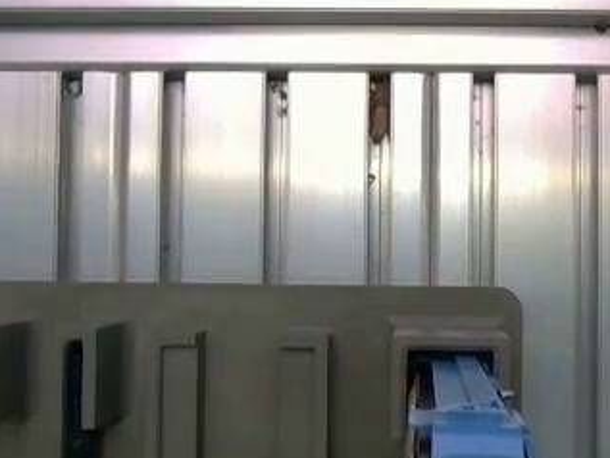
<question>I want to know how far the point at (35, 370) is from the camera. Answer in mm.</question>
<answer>about 299mm</answer>
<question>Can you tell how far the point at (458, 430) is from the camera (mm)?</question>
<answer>about 135mm</answer>
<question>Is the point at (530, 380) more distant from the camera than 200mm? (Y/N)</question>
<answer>Y</answer>
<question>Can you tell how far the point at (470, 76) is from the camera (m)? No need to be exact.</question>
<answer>about 0.29m</answer>
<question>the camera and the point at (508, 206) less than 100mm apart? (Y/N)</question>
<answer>N</answer>
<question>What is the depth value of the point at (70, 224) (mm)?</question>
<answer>about 313mm</answer>
